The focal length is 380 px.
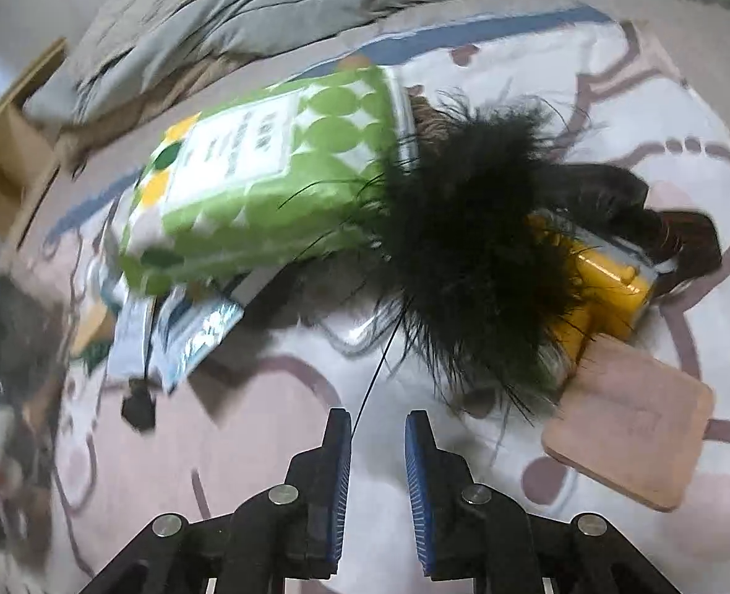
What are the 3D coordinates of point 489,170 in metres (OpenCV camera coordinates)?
(0.043, -0.045, 0.123)

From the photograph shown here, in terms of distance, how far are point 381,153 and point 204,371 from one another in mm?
191

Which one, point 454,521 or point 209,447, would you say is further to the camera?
point 209,447

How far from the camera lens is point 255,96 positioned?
201 mm

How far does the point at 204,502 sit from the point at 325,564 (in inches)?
7.49

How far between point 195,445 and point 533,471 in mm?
210

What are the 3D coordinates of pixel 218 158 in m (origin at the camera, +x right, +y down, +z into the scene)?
(-0.078, -0.074, 0.183)

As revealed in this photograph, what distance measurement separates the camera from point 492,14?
1.115ft

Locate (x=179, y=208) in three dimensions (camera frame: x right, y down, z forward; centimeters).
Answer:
(-9.6, -4.7, 17.9)

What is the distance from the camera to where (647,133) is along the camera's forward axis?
0.187 m

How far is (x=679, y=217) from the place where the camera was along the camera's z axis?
0.476ft

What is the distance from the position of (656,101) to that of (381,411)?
0.283 metres

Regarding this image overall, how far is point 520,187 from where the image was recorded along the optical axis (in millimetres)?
121

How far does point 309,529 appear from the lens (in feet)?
0.220

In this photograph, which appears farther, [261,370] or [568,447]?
[261,370]

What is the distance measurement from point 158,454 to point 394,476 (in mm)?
183

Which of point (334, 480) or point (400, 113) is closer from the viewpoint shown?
point (334, 480)

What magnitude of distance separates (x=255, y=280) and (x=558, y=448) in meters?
0.189

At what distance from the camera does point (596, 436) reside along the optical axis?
135 millimetres

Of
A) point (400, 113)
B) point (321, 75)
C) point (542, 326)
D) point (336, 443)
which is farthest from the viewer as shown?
point (321, 75)

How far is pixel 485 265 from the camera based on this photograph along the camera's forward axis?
12.4 cm

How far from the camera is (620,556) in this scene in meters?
0.045

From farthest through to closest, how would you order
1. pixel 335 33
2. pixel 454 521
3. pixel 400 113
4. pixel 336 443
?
pixel 335 33
pixel 400 113
pixel 336 443
pixel 454 521
